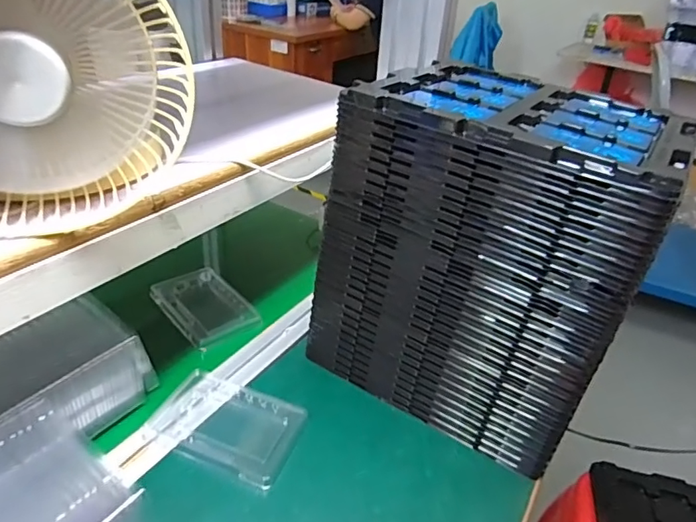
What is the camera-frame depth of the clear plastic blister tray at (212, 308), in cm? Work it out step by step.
Edges: (150, 288), (261, 319)
Real span across the line of sight ≈ 14.4 cm
Apparent span = √((261 − 150)² + (319 − 288)²) = 115 px
Focal length ≈ 510 px
Depth = focal length × real span ÷ apparent span = 510 × 14.4 ÷ 115 = 63.9 cm
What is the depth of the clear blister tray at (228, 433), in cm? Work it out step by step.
Edges: (166, 400), (289, 454)
Real span across the line of sight ≈ 12.9 cm
Apparent span = √((289 − 166)² + (454 − 400)²) = 134 px
Depth = focal length × real span ÷ apparent span = 510 × 12.9 ÷ 134 = 49.1 cm
